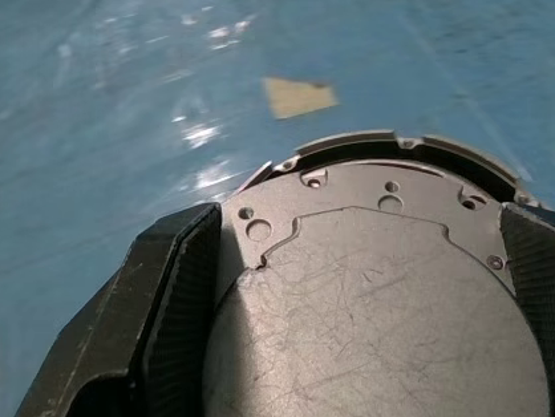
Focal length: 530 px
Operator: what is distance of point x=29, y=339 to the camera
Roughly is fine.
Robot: 17 cm or so.
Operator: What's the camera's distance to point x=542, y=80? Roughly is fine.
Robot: The depth is 19 cm.
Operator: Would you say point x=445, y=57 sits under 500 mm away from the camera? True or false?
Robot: true
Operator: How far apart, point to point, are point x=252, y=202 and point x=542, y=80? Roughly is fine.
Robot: 14 cm or so.
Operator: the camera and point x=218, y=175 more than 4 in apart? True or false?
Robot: true
